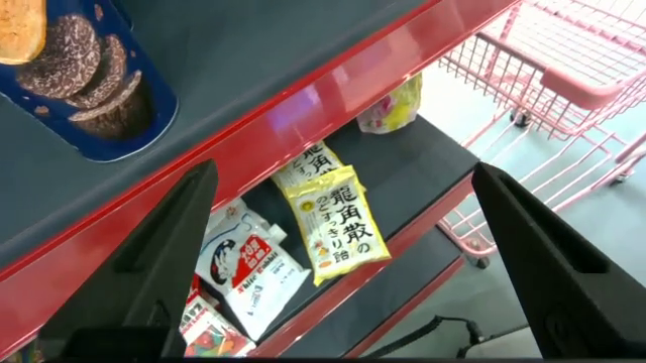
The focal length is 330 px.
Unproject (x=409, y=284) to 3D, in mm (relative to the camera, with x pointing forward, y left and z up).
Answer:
(910, -238, -267)

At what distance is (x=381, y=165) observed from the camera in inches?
25.46

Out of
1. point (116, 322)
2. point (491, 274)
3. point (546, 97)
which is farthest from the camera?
point (491, 274)

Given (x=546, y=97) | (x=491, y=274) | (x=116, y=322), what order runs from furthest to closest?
1. (x=491, y=274)
2. (x=546, y=97)
3. (x=116, y=322)

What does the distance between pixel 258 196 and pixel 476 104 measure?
3.398ft

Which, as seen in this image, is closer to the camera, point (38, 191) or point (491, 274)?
point (38, 191)

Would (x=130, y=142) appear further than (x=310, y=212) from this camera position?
No

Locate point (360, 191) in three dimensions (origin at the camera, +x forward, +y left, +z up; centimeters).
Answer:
(60.0, -6.9, -0.6)

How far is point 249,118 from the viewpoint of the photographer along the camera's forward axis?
0.639 feet

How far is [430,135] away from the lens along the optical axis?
665mm

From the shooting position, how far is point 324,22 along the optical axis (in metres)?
0.216

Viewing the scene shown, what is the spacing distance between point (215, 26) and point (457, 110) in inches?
48.88

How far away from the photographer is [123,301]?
7.0 centimetres

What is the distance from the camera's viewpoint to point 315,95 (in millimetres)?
207

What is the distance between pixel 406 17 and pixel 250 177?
0.146 meters

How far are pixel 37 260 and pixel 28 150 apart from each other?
80 mm

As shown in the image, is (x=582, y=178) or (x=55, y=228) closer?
(x=55, y=228)

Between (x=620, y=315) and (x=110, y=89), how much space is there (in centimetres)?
20.1

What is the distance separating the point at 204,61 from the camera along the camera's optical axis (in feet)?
0.722

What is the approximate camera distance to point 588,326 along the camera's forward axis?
0.237 feet

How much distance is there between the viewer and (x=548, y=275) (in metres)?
0.085

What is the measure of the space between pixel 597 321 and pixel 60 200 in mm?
230

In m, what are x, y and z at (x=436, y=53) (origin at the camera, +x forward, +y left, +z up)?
(0.239, -0.082, 0.097)
